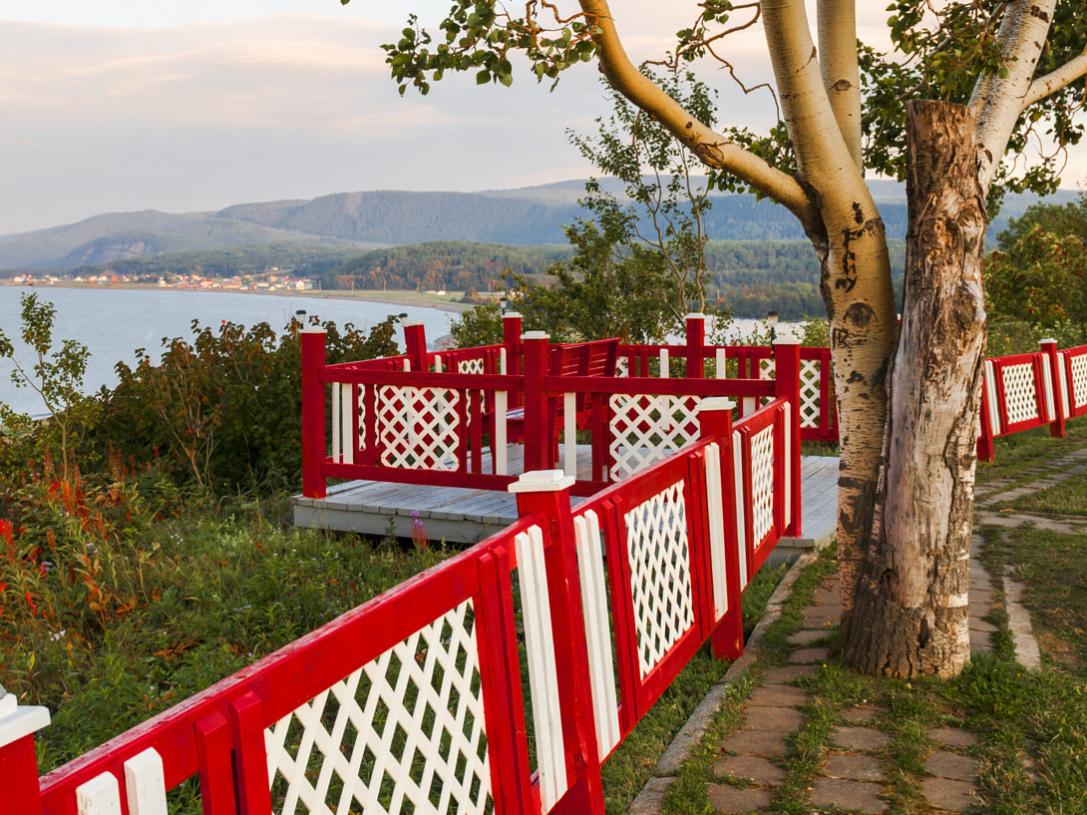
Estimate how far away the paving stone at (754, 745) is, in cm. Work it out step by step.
Edge pixels: (723, 742), (785, 747)
Real size ≈ 24.9 cm
Apparent size = √((785 − 723)² + (747 − 742)²) = 62 px
Focal length ≈ 1090 px
Distance = focal length × real size ÷ apparent size = 1090 × 24.9 ÷ 62 = 437.8 cm
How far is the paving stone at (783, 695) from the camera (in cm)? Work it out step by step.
Edge pixels: (750, 695), (808, 697)
Real size ≈ 26.1 cm
Apparent size = √((808 − 750)² + (697 − 695)²) = 58 px
Distance = focal length × real size ÷ apparent size = 1090 × 26.1 ÷ 58 = 490.5 cm
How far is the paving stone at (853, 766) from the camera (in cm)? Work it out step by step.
Edge pixels: (824, 765), (881, 769)
Real size ≈ 21.6 cm
Apparent size = √((881 − 824)² + (769 − 765)²) = 57 px
Distance = focal length × real size ÷ apparent size = 1090 × 21.6 ÷ 57 = 413.1 cm
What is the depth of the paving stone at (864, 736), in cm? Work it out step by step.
Edge pixels: (831, 735), (889, 741)
Real size ≈ 23.3 cm
Apparent size = √((889 − 831)² + (741 − 735)²) = 58 px
Distance = focal length × real size ÷ apparent size = 1090 × 23.3 ÷ 58 = 437.9 cm
